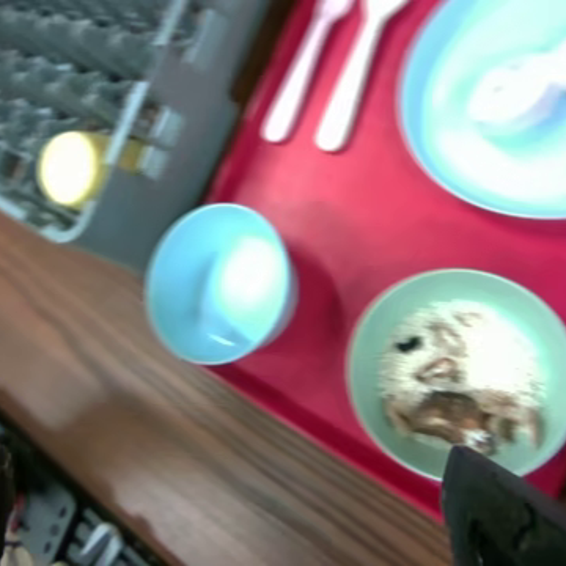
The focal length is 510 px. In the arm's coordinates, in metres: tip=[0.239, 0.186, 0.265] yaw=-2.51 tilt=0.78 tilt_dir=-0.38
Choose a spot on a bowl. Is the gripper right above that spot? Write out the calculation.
Bowl: at (222, 283)
Where the gripper would land: (420, 415)
Gap right in the picture: about -0.149 m
Gap up in the picture: about 0.101 m
Picture right, in the arm's axes = (cos(yaw), sin(yaw)) = (cos(-2.51), sin(-2.51)) = (-0.807, -0.590)
Picture up, in the arm's axes = (-sin(yaw), cos(yaw)) = (0.590, -0.807)
Move = gap right * picture right + gap up * picture up = -0.149 * (-0.807, -0.590) + 0.101 * (0.590, -0.807) = (0.180, 0.006) m
New position = tip + move = (0.239, 0.186) + (0.180, 0.006) = (0.419, 0.192) m
Length of the move = sqrt(0.180^2 + 0.006^2) = 0.180 m
Lined up (within 0.02 m)? 0.180 >= 0.02, so no
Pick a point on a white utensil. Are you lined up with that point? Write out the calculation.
White utensil: at (302, 71)
Where the gripper would land: (420, 415)
Gap right in the picture: about -0.071 m
Gap up in the picture: about 0.267 m
Picture right, in the arm's axes = (cos(yaw), sin(yaw)) = (cos(-2.51), sin(-2.51)) = (-0.807, -0.590)
Picture up, in the arm's axes = (-sin(yaw), cos(yaw)) = (0.590, -0.807)
Move = gap right * picture right + gap up * picture up = -0.071 * (-0.807, -0.590) + 0.267 * (0.590, -0.807) = (0.215, -0.174) m
New position = tip + move = (0.239, 0.186) + (0.215, -0.174) = (0.454, 0.012) m
Length of the move = sqrt(0.215^2 + (-0.174)^2) = 0.277 m
Lined up (within 0.02 m)? 0.277 >= 0.02, so no
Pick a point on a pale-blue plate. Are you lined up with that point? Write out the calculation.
Pale-blue plate: at (516, 173)
Where the gripper would land: (420, 415)
Gap right in the picture: about 0.068 m
Gap up in the picture: about 0.151 m
Picture right, in the arm's axes = (cos(yaw), sin(yaw)) = (cos(-2.51), sin(-2.51)) = (-0.807, -0.590)
Picture up, in the arm's axes = (-sin(yaw), cos(yaw)) = (0.590, -0.807)
Move = gap right * picture right + gap up * picture up = 0.068 * (-0.807, -0.590) + 0.151 * (0.590, -0.807) = (0.034, -0.162) m
New position = tip + move = (0.239, 0.186) + (0.034, -0.162) = (0.273, 0.024) m
Length of the move = sqrt(0.034^2 + (-0.162)^2) = 0.166 m
Lined up (within 0.02 m)? 0.166 >= 0.02, so no
